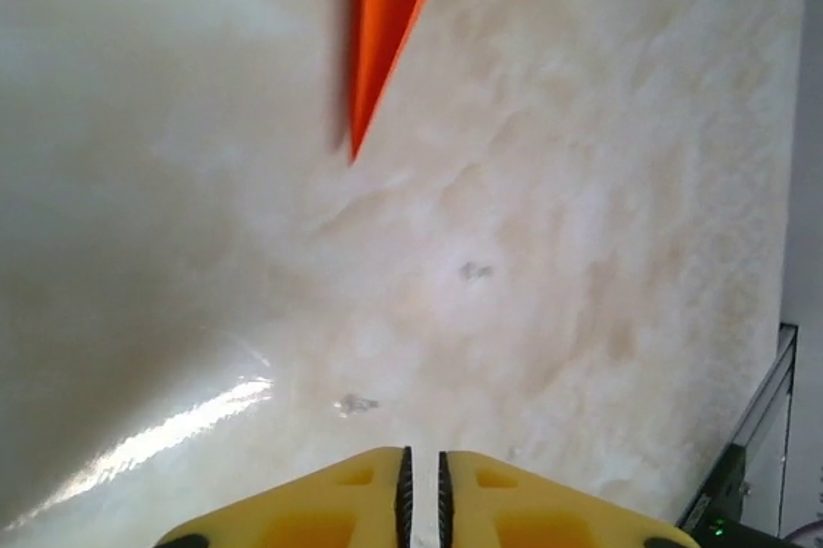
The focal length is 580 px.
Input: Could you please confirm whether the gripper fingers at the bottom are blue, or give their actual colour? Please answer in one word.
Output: Yellow.
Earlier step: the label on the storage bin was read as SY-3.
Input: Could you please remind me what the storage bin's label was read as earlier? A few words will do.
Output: It was read as SY-3.
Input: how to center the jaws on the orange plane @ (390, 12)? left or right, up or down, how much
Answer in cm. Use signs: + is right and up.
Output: -0.8, 6.7
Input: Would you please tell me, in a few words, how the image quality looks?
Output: Somewhat soft, with bright glare at lower left.
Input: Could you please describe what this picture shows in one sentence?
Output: A gripper with two yellow fingers and dark inner pads is over a glossy, mottled cream and grey surface, with a pointed orange object at the top edge and some dark equipment at the lower right.
